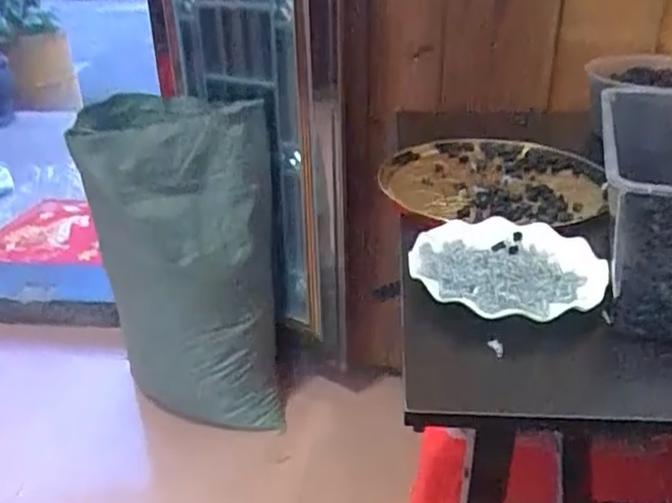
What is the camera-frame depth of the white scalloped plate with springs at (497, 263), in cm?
65.3
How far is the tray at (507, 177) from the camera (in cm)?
89.6
